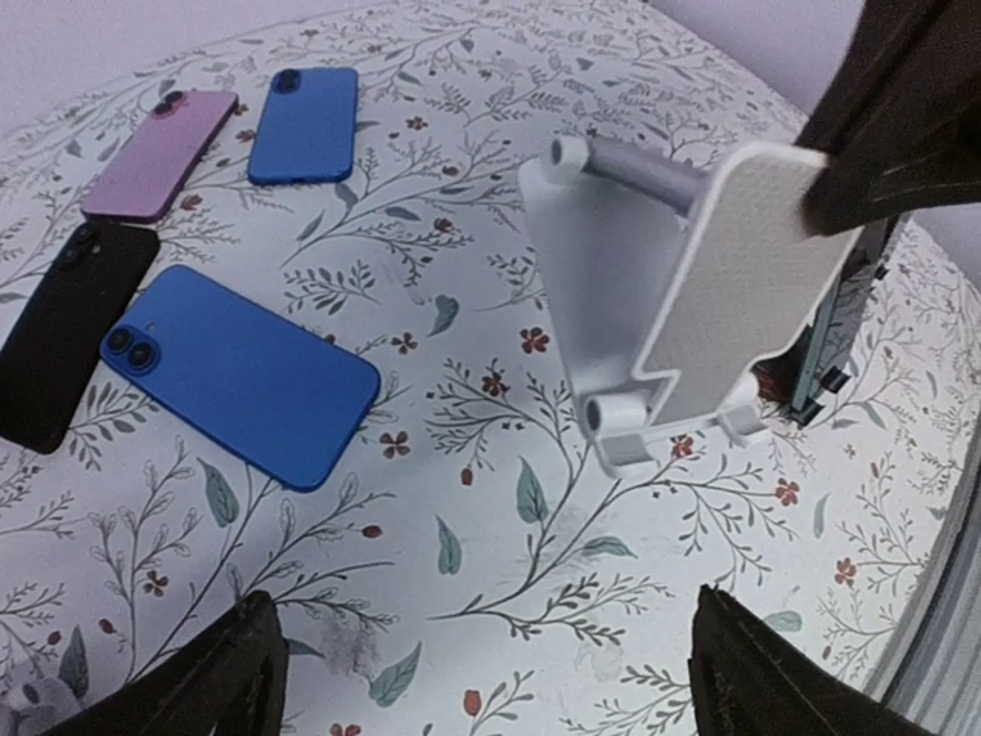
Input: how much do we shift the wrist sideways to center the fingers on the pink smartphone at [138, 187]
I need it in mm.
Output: 231 millimeters left
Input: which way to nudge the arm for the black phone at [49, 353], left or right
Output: Left
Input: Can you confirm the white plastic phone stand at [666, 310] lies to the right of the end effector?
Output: Yes
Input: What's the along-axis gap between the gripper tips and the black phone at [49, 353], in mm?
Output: 132 millimeters
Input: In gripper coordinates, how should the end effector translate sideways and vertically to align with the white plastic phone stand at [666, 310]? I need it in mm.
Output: 42 millimeters right, 47 millimeters up
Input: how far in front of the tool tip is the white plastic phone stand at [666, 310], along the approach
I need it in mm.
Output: 50 millimeters
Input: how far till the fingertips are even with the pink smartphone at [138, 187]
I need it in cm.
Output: 24.0 centimeters
